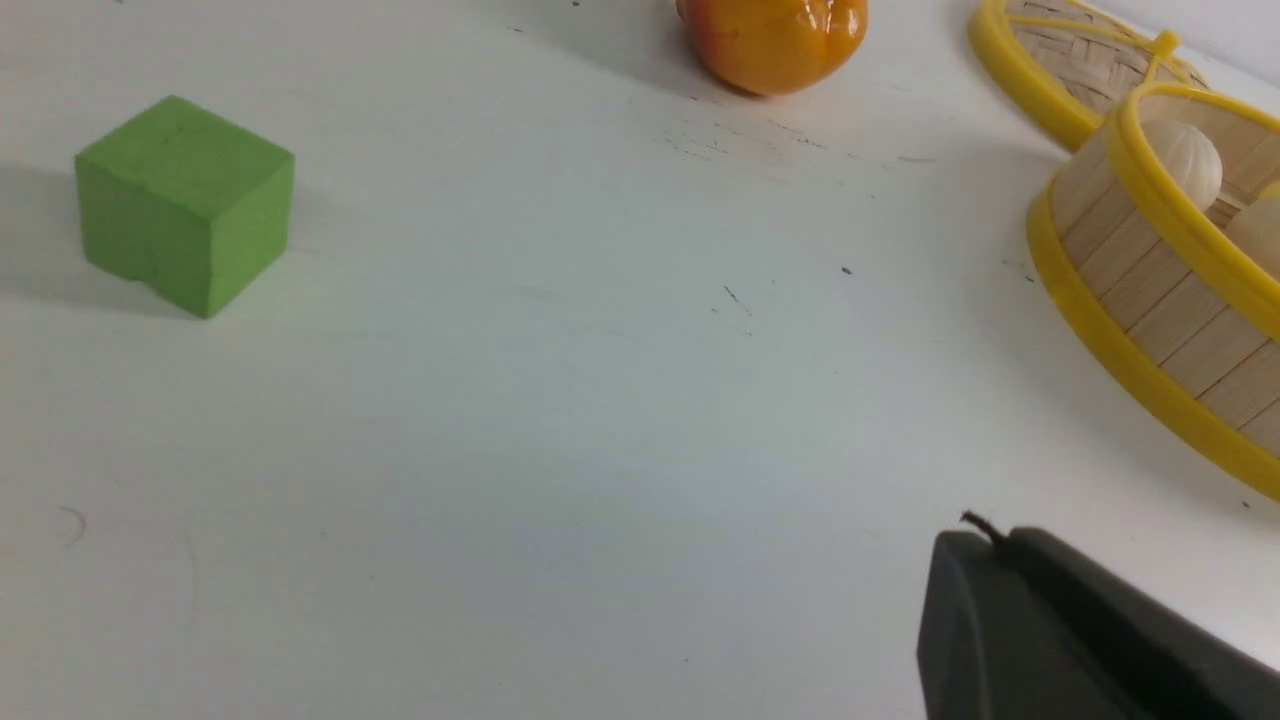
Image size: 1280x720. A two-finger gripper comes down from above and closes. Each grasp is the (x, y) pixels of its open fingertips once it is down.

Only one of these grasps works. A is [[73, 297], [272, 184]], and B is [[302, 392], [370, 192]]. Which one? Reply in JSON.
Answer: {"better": "A", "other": "misses"}

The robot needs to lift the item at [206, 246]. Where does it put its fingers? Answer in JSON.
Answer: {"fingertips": [[45, 196], [286, 316]]}

